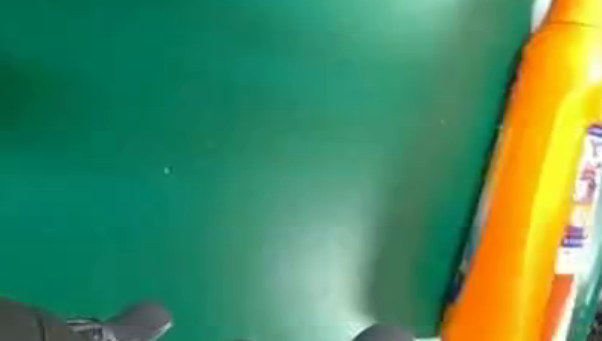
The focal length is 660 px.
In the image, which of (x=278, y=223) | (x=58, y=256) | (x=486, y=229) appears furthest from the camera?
(x=486, y=229)

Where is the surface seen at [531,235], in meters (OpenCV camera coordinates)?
(0.149, 0.043, 0.442)

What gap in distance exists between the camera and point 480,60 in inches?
17.44

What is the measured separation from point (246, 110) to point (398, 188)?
0.483 feet

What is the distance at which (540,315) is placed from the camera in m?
0.450

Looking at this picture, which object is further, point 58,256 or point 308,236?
point 308,236

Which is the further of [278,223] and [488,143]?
[488,143]

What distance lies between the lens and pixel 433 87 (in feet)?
1.339

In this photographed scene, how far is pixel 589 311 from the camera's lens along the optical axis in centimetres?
79.4

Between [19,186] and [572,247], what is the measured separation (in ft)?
1.196

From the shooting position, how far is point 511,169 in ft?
1.488

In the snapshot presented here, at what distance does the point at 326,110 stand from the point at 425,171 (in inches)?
4.58

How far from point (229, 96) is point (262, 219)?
0.068 m

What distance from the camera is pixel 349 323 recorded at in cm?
40.6

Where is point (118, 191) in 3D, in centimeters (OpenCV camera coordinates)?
(-7.1, 0.8, 25.0)

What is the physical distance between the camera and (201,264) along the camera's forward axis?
0.295m

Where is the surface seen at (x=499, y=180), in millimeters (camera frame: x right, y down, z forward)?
(134, 7, 460)

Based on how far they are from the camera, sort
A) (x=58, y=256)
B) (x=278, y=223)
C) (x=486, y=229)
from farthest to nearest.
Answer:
(x=486, y=229) > (x=278, y=223) > (x=58, y=256)

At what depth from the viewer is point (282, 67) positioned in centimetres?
30.3

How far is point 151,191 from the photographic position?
0.864 ft

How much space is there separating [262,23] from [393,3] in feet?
0.322

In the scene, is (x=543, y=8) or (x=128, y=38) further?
(x=543, y=8)

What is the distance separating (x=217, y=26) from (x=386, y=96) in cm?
13.3
